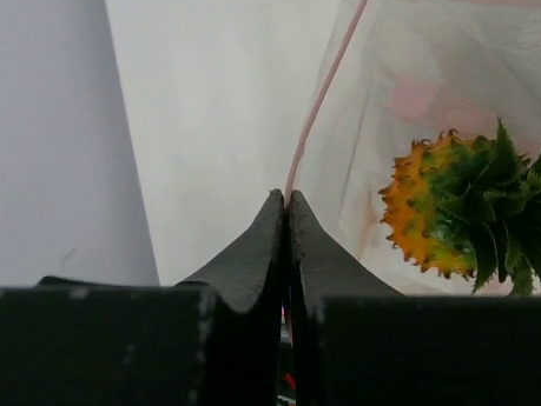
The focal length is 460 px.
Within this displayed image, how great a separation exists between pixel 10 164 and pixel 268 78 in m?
0.426

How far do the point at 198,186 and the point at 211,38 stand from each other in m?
0.209

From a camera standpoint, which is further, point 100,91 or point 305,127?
point 100,91

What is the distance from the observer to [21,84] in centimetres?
69.5

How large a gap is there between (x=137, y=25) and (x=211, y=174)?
0.281 m

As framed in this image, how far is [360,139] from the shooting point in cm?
45.3

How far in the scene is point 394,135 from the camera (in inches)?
16.75

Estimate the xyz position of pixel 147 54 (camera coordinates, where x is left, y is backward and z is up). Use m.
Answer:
(0.192, -0.696, 0.235)

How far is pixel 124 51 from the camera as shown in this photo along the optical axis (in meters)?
0.744

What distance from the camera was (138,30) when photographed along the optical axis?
0.703 m

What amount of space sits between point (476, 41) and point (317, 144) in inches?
7.55

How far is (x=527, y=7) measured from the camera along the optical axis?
32.2 cm

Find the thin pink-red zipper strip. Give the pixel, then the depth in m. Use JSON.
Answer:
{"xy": [338, 58], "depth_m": 0.449}

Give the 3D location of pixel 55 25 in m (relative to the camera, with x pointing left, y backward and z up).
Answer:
(0.355, -0.732, 0.294)

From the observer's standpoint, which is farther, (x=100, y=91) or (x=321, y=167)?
(x=100, y=91)

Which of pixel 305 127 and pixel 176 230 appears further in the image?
pixel 176 230

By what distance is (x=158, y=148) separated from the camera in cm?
72.3

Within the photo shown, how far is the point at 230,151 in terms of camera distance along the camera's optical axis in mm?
598
